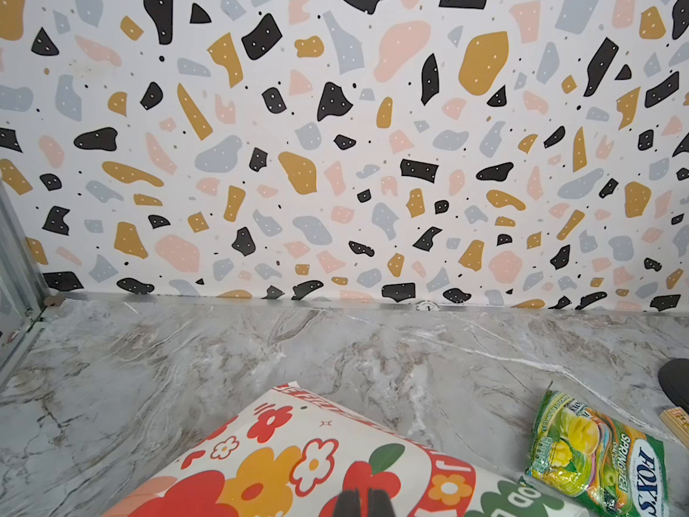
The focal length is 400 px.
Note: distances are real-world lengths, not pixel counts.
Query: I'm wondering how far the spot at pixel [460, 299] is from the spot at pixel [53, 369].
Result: Roughly 570 mm.
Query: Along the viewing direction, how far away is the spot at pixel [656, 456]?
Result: Roughly 417 mm.
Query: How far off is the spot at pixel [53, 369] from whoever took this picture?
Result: Roughly 478 mm.
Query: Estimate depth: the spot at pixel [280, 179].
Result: Roughly 535 mm.
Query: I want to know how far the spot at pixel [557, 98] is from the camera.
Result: Roughly 500 mm.
